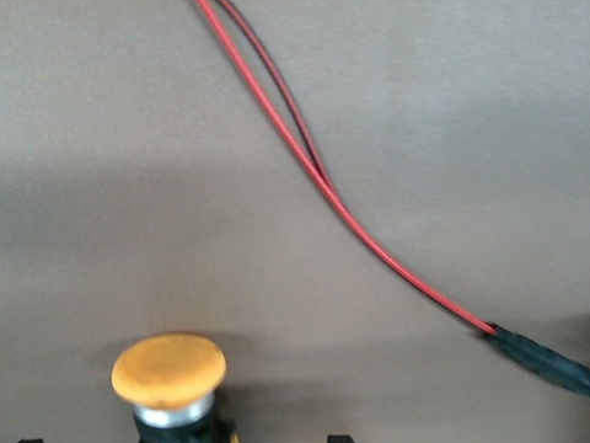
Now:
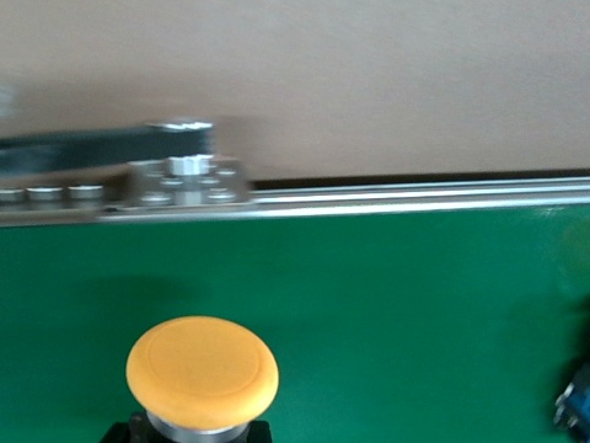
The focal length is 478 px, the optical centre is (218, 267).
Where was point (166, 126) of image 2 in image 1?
out of view
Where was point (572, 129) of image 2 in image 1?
out of view
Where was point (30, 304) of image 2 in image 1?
out of view
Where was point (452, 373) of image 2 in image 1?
out of view
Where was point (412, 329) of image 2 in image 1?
out of view
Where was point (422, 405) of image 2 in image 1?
out of view
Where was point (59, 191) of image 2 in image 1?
out of view
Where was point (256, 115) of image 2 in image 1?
out of view
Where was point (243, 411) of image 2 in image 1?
moved
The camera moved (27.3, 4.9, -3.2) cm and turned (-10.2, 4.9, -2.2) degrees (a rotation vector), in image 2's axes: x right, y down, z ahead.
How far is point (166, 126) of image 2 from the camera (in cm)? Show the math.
In image 1: out of view, so can't triangulate
Estimated depth: about 18.8 cm
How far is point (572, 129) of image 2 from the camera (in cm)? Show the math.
In image 1: out of view, so can't triangulate
Estimated depth: about 23.6 cm
